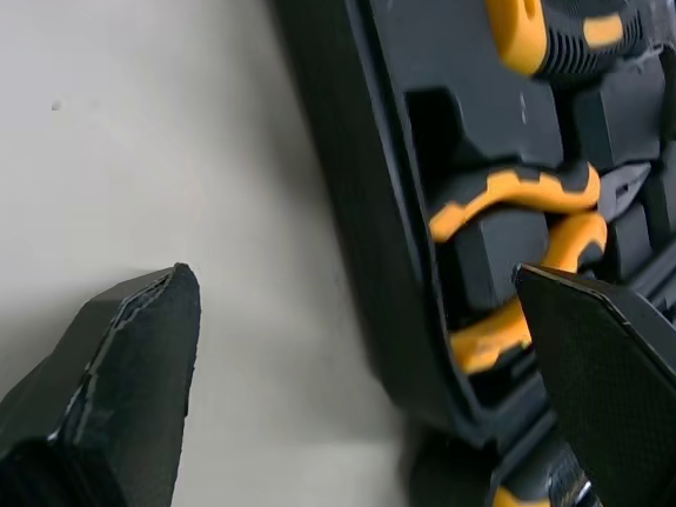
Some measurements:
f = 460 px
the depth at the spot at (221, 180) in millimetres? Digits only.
101
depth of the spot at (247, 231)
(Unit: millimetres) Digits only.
104
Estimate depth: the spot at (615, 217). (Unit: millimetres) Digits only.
170
